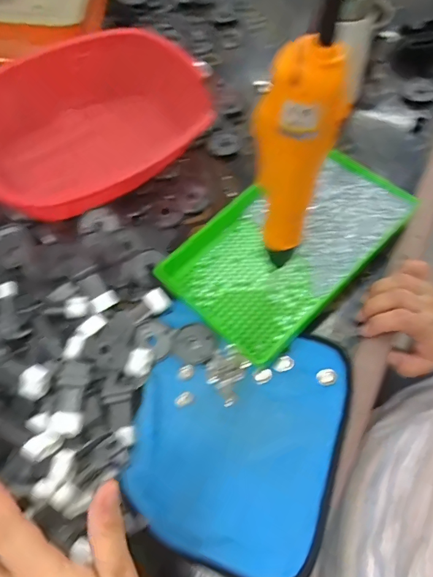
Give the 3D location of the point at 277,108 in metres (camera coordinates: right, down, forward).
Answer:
(0.031, -0.091, 0.217)

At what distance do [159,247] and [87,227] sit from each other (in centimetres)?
8.2

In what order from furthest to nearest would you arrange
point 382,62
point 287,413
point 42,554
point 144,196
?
1. point 382,62
2. point 144,196
3. point 287,413
4. point 42,554

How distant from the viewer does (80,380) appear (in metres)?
0.397

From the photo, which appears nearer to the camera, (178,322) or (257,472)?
(257,472)

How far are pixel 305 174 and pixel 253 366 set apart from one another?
0.210 metres

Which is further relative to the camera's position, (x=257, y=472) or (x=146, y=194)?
(x=146, y=194)

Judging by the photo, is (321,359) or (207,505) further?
(321,359)

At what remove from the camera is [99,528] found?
0.252 metres

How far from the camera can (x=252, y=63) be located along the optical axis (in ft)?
2.077

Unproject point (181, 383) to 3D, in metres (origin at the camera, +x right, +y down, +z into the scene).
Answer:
(-0.033, 0.092, 0.417)

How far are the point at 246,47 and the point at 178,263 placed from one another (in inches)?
16.09

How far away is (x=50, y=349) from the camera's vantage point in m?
0.410

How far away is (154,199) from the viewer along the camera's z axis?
0.536 m

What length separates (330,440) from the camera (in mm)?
387

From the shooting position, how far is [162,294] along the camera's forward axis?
1.460 feet

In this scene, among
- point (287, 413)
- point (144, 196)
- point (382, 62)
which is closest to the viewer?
point (287, 413)

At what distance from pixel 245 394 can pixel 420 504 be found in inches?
6.48

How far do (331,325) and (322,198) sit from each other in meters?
0.144

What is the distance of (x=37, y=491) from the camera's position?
344 millimetres

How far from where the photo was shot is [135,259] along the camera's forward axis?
0.470 metres

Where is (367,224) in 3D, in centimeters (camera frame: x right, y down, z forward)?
(15.8, -6.7, 45.2)

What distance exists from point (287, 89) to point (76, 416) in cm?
31.3
